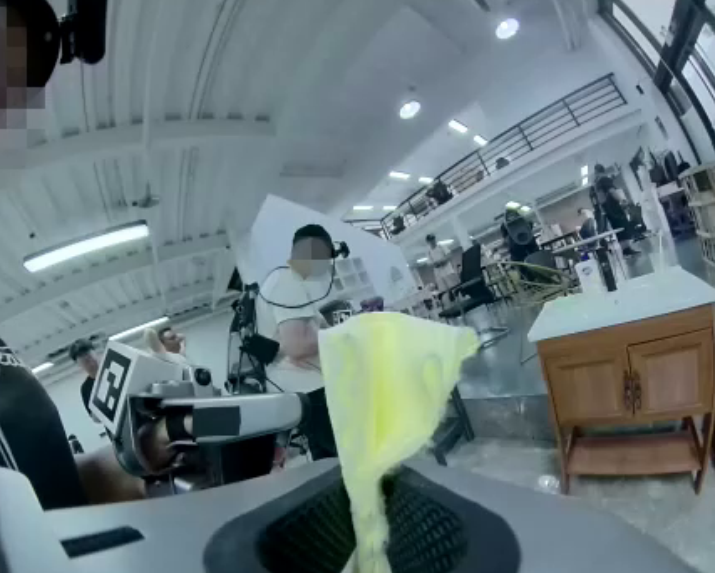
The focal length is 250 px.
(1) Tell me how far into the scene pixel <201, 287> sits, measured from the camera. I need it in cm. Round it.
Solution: Roughly 445 cm from the viewpoint.
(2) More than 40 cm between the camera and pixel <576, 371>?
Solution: yes
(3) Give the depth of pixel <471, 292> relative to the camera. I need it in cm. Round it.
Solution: 254 cm.
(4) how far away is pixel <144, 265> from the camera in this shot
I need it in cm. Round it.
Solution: Depth: 287 cm.
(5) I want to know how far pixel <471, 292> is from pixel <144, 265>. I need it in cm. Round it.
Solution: roughly 405 cm
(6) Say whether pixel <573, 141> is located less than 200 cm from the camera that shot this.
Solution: no
